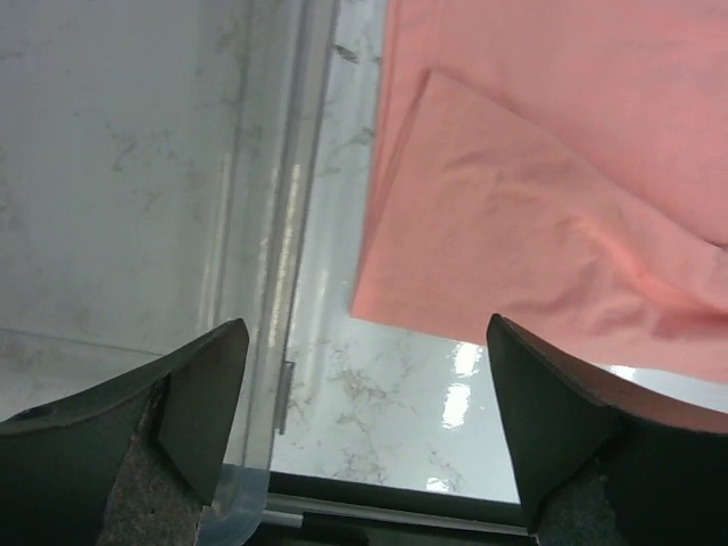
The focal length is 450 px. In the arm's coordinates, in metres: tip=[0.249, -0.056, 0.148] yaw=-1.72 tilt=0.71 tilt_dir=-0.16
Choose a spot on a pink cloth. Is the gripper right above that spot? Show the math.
Pink cloth: at (549, 181)
Going straight down, the gripper lands at: (366, 267)
Error right in the image ≈ 0.113 m
Error up in the image ≈ 0.053 m
Image right, in the arm's axes = (cos(yaw), sin(yaw)) = (cos(-1.72), sin(-1.72)) = (-0.149, -0.989)
Image up, in the arm's axes = (-sin(yaw), cos(yaw)) = (0.989, -0.149)
Move = error right × image right + error up × image up = 0.113 × (-0.149, -0.989) + 0.053 × (0.989, -0.149) = (0.036, -0.120) m
Target = tip + move = (0.249, -0.056) + (0.036, -0.120) = (0.285, -0.176) m
Length of the move = √(0.036² + (-0.120)²) = 0.125 m
Lined up (within 0.02 m)? 0.125 ≥ 0.02, so no
